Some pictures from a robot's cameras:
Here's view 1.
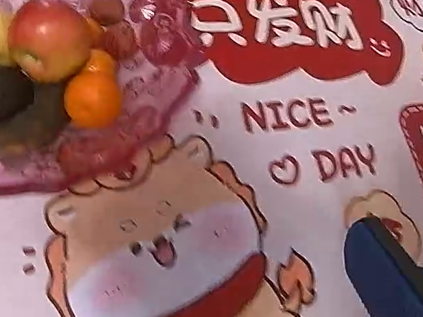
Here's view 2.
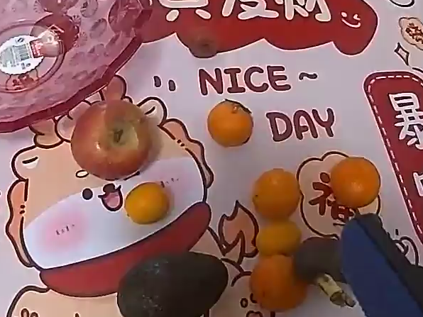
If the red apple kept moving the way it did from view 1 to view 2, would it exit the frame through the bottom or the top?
The bottom
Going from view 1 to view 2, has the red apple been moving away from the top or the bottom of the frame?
The top
